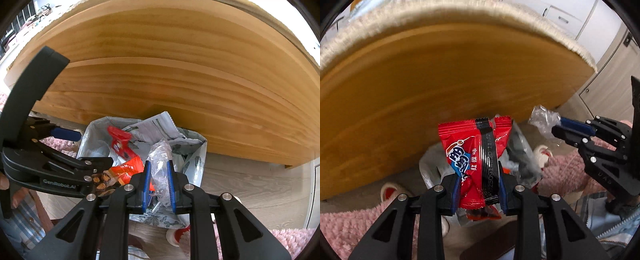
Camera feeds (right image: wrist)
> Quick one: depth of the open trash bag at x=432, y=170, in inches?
9.6
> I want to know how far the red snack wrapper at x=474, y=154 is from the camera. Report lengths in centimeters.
9.4
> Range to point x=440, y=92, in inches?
5.8
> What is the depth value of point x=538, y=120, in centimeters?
13.7
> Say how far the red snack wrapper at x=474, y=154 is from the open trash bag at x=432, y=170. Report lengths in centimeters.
18.8
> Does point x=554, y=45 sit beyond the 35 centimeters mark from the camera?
No
